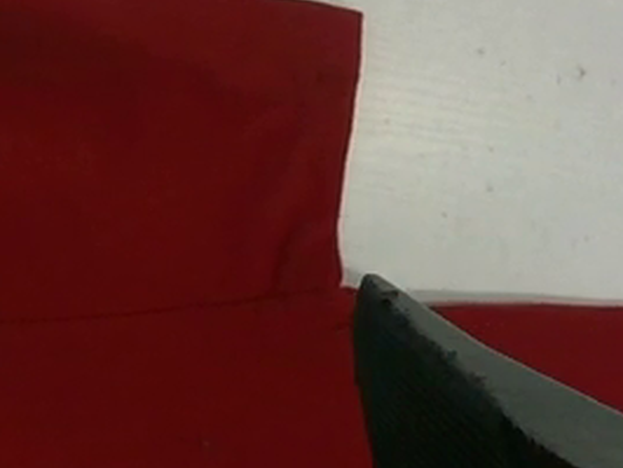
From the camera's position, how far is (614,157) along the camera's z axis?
0.387 m

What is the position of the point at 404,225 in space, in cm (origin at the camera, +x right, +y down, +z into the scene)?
(3.4, -0.3, 36.2)

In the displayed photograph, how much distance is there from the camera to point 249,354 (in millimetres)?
343

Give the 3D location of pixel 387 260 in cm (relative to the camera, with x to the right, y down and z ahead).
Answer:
(2.8, 1.0, 36.1)

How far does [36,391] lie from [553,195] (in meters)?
0.215

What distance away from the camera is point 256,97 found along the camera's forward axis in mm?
329

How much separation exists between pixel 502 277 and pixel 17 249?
19.0 centimetres

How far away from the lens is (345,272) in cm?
35.7

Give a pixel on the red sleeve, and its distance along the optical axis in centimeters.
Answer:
[90, 134], 31.3 centimeters

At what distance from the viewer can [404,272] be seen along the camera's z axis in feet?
1.195

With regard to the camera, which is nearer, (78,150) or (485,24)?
(78,150)

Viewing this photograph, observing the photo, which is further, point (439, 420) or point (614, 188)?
point (614, 188)

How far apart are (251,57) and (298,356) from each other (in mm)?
113

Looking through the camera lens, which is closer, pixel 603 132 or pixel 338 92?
pixel 338 92

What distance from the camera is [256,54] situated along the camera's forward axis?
32.7cm

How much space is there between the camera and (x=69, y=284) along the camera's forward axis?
319mm

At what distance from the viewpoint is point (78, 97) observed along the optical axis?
1.016 feet

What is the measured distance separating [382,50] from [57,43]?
0.400 ft
